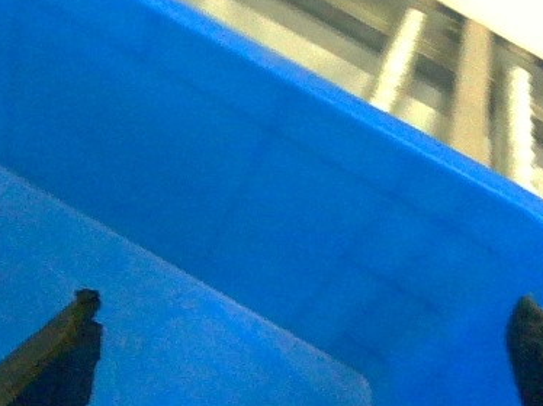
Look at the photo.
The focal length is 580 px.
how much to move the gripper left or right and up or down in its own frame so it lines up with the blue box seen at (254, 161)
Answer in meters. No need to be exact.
Shift 0.01 meters to the left and 0.06 meters down.

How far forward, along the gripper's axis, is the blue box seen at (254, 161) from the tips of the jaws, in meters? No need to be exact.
0.17 meters ahead.

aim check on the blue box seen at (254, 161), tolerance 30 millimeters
No.

